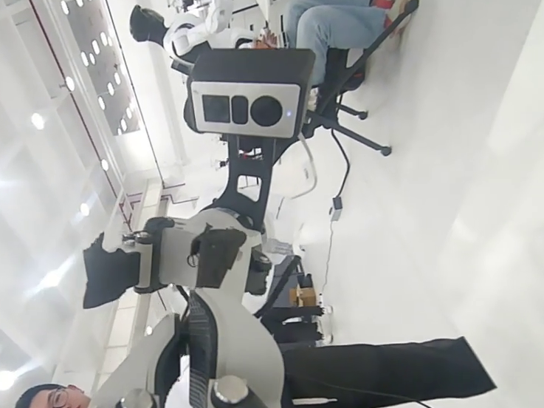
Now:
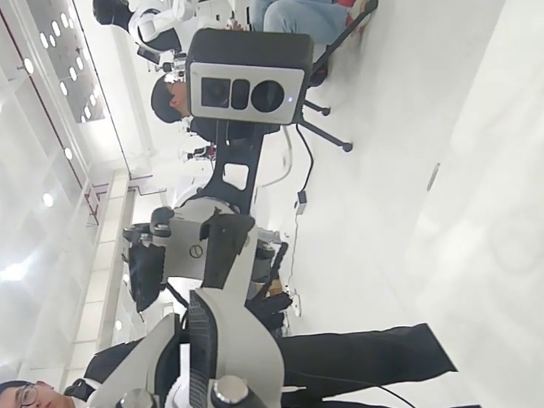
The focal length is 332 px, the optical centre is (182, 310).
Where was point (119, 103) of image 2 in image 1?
[154, 115]
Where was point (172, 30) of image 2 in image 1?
[205, 43]
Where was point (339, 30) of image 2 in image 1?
[376, 33]
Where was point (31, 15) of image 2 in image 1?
[73, 36]
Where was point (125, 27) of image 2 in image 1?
[160, 43]
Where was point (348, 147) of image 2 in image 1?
[386, 151]
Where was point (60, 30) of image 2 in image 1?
[100, 48]
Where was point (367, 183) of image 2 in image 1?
[407, 188]
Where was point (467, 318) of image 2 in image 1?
[508, 330]
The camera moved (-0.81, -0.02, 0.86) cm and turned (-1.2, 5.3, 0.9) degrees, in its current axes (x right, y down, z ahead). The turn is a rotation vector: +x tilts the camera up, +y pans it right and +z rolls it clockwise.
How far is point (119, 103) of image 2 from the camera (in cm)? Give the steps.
Match in image 1: (154, 115)
Lens distortion: small
With the camera's turn undone = (154, 115) rotated by (1.2, -5.3, -0.9) degrees = (119, 104)
Shift in y = 104 − 103 = 1 px, too small to triangulate
Estimated depth ≈ 620.3 cm
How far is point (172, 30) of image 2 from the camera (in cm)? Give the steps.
Match in image 1: (205, 43)
Lens distortion: small
With the camera's turn undone = (205, 43) rotated by (1.2, -5.3, -0.9) degrees = (170, 32)
Shift in x = 170 − 172 = -2 px, too small to triangulate
Estimated depth ≈ 214.2 cm
